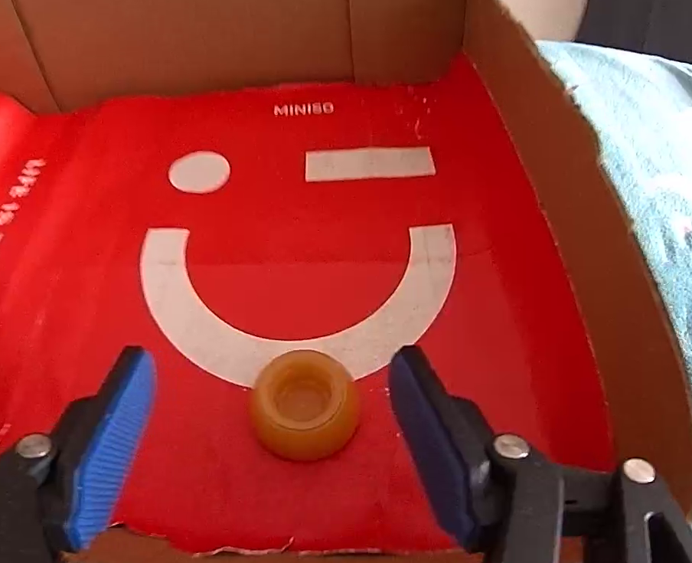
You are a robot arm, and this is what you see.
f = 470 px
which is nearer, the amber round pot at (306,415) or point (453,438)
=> Point (453,438)
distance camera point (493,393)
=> Approx. 15.5 cm
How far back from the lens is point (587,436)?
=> Approx. 12.5 cm
